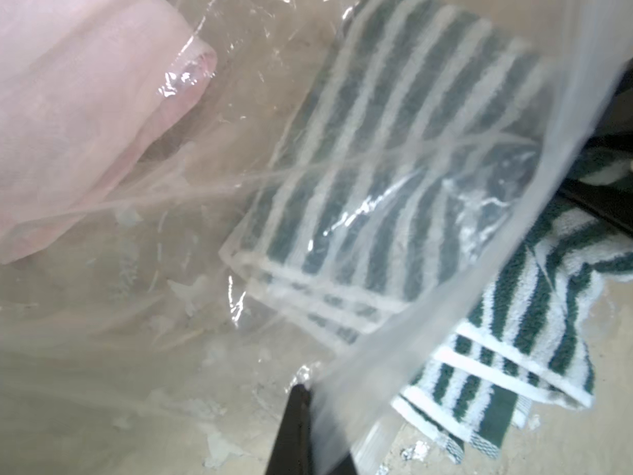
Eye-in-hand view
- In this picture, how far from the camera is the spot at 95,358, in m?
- The spot at 95,358 sits about 0.191 metres away.
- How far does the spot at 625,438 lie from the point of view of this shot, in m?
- The spot at 625,438 sits about 0.216 metres away.
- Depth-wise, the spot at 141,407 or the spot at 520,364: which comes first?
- Going with the spot at 520,364.
